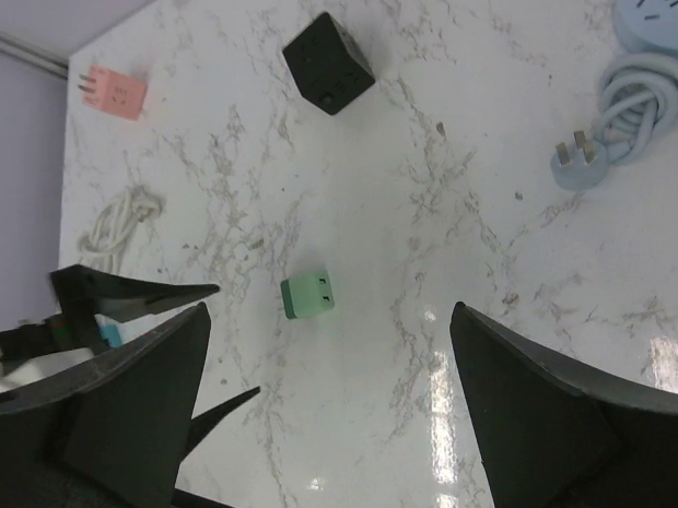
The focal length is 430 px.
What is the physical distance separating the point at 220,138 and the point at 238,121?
0.117ft

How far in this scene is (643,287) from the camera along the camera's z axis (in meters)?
0.298

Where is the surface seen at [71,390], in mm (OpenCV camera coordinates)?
(-50, 26, 79)

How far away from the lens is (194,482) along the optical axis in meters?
0.517

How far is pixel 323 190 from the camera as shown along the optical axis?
452 mm

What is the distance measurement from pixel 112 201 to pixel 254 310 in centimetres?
31.1

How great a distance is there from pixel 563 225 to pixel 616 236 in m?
0.035

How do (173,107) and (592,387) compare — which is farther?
(173,107)

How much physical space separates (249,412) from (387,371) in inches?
7.18

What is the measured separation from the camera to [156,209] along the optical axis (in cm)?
60.4

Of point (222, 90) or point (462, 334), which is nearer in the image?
point (462, 334)

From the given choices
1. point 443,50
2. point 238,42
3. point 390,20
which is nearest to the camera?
point 443,50

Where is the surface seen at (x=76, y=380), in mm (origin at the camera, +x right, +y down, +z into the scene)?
(-53, 26, 85)

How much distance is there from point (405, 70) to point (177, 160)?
0.341 m

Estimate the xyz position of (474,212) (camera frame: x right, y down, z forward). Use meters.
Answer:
(0.115, -0.035, 0.366)

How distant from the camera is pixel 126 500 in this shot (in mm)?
90

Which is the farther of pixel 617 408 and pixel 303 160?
pixel 303 160

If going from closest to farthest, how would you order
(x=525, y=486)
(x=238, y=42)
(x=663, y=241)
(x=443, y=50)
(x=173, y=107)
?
(x=525, y=486)
(x=663, y=241)
(x=443, y=50)
(x=238, y=42)
(x=173, y=107)

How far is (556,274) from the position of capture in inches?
12.90

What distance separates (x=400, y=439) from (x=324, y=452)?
87mm

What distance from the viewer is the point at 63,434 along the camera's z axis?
70mm

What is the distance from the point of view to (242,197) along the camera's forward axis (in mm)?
515

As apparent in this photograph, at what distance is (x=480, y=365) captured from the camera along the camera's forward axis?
11.9cm
